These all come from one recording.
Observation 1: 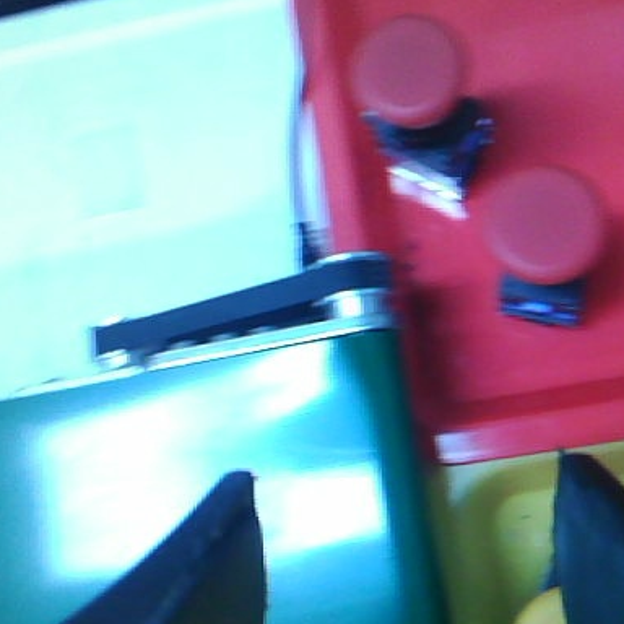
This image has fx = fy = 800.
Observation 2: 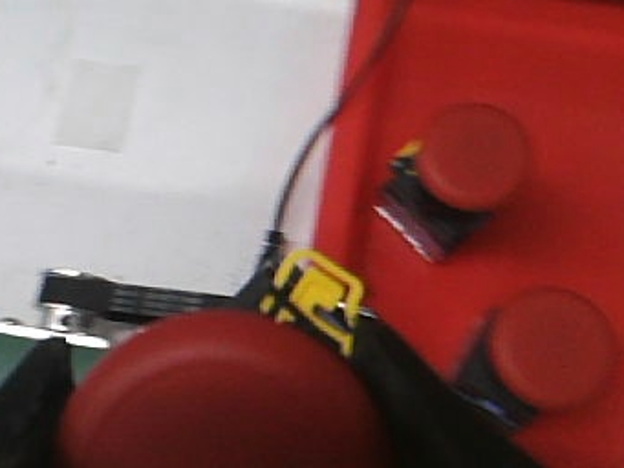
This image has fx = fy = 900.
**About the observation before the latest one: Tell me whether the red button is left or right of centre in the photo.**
right

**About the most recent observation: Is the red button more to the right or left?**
right

